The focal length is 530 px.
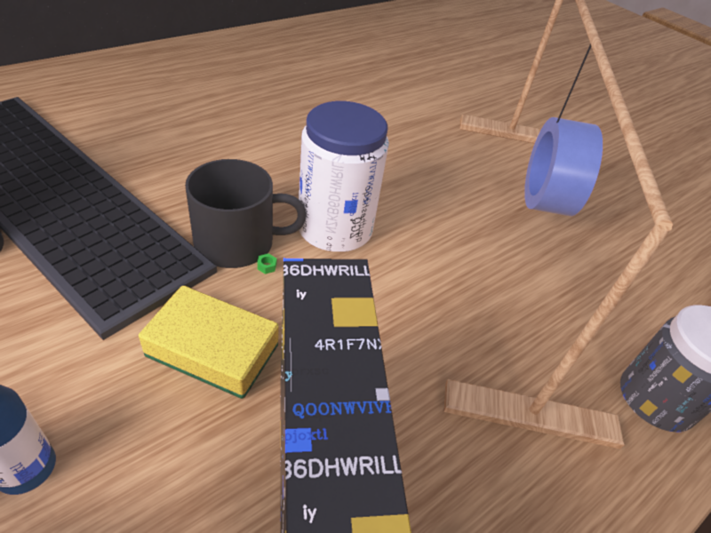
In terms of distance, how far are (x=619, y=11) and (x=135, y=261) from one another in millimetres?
1328

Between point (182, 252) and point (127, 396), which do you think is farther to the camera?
point (182, 252)

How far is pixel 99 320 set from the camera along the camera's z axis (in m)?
0.495

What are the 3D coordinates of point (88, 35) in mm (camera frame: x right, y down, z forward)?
(-429, -371, 858)

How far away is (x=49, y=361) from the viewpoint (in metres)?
0.475

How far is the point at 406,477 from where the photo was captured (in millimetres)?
439

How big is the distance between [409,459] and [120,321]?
29.2 centimetres

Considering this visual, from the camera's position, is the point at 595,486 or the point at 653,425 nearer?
the point at 595,486

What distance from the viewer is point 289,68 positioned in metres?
0.911

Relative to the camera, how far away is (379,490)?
25.5cm

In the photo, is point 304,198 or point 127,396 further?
point 304,198

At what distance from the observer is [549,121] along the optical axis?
0.624 metres

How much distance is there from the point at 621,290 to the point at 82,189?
56.4 centimetres

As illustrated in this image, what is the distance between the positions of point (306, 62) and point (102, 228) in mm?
515

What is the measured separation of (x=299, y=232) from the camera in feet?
2.035

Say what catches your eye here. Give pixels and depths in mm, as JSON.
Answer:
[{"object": "mug", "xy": [237, 226], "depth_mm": 537}, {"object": "nut", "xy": [267, 267], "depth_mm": 571}, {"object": "sponge", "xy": [211, 341], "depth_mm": 470}, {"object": "keyboard", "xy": [87, 226], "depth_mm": 572}]

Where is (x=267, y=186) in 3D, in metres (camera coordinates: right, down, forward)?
(-0.096, -0.086, 0.578)

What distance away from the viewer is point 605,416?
19.19 inches
